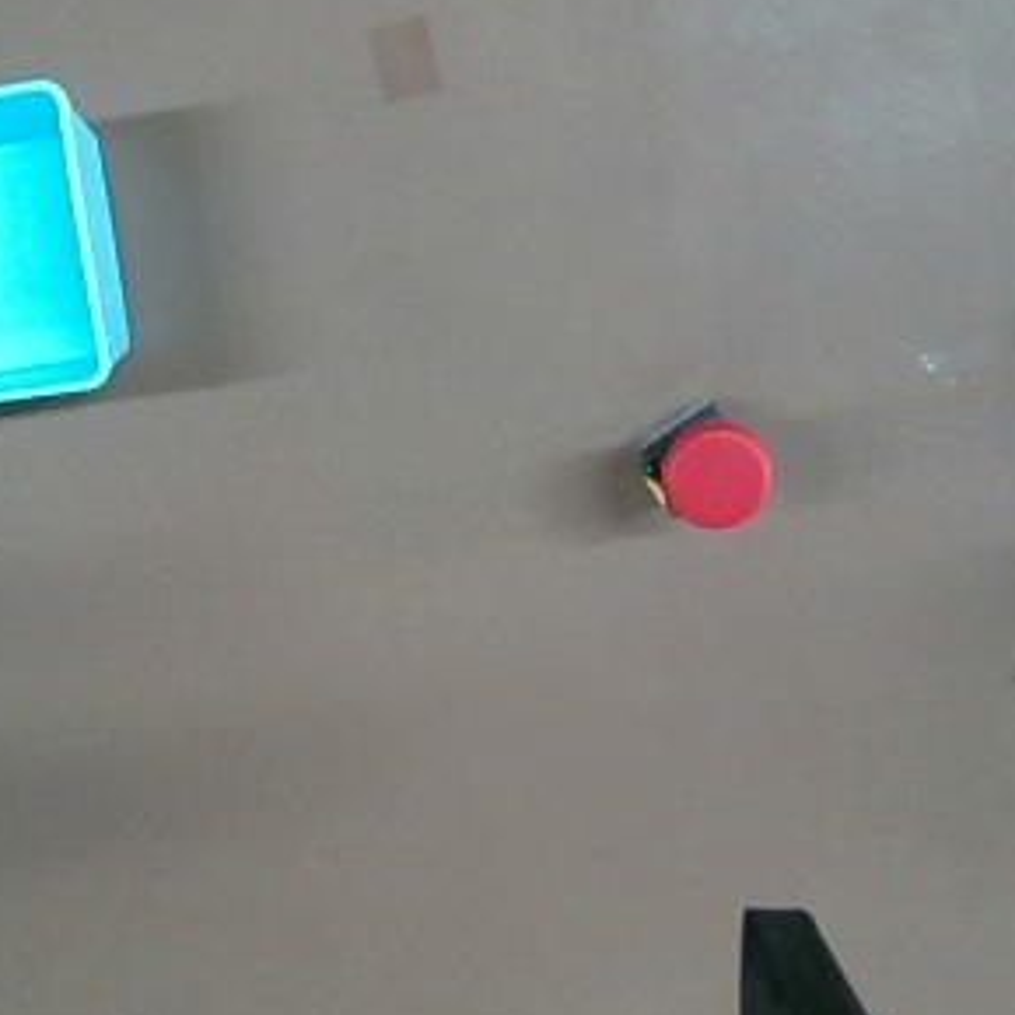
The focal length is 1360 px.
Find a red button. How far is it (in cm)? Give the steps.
Pixel: (715, 474)
Edge pixels: (659, 474), (771, 474)
Size in the image = 771 - 659 = 112 px
Real size ≈ 4.0 cm
Distance from the camera = focal length · real size / size in the image = 1360 · 4.0 / 112 = 48.6 cm
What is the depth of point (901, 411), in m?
0.554
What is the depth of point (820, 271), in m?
0.548
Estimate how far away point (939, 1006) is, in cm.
58.2
